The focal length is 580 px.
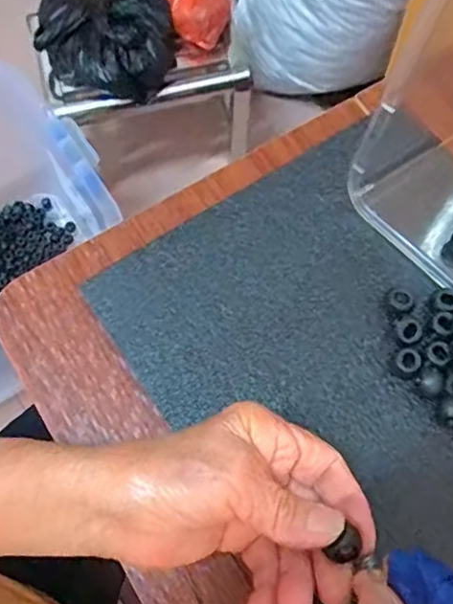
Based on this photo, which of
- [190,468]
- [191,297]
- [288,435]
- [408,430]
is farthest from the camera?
[191,297]

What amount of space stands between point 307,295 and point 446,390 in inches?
3.78

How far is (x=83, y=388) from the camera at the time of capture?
13.43 inches

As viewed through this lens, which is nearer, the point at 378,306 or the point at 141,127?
the point at 378,306

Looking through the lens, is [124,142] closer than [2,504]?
No

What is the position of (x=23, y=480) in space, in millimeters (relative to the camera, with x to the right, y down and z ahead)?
(-89, 79, 247)

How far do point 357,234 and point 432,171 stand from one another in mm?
83

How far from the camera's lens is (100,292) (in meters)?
0.35

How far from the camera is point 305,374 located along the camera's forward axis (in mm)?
330

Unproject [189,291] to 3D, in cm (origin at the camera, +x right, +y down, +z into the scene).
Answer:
(-2.3, -0.6, 34.9)

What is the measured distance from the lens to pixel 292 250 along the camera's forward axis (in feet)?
1.19

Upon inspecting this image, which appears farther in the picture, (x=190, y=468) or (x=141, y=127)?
(x=141, y=127)

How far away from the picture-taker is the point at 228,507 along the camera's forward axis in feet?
0.76

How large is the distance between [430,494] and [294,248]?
164 millimetres

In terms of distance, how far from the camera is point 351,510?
257mm

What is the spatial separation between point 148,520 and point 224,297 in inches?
5.98

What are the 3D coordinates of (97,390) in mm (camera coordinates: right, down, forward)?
(-77, 53, 341)

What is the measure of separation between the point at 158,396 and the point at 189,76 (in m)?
0.66

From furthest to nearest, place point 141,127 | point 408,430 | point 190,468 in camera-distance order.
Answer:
point 141,127 > point 408,430 > point 190,468

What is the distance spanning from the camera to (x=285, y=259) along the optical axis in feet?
1.18

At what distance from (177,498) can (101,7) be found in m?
0.76

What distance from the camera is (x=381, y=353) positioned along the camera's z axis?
0.33m

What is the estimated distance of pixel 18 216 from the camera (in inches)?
38.09
